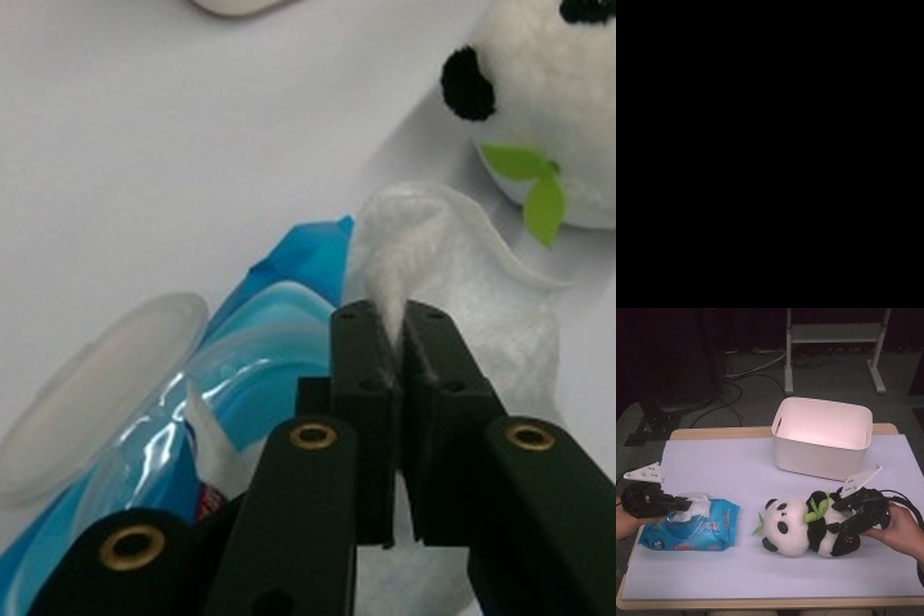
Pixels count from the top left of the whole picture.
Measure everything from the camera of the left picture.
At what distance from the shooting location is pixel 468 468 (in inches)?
3.06

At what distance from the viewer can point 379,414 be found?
8.0cm

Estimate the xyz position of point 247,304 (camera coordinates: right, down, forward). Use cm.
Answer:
(-1.9, -0.1, 17.6)

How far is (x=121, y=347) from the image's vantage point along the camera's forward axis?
24.1 cm

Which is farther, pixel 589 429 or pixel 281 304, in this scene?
pixel 589 429

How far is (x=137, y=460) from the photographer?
0.409 ft

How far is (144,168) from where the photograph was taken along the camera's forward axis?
0.981ft

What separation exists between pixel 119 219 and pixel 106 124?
0.217 ft

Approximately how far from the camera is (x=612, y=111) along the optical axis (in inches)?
8.60

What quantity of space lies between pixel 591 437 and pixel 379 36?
0.27 m

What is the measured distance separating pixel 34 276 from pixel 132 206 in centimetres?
5.7

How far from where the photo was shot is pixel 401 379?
0.314 ft

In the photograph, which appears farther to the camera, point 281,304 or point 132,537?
point 281,304

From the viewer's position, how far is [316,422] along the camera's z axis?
75mm

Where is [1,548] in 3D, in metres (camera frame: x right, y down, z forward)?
(-0.114, 0.090, 0.212)

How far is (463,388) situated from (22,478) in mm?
203

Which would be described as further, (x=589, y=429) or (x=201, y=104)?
(x=201, y=104)

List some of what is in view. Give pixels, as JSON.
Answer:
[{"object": "wipe", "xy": [460, 276]}]
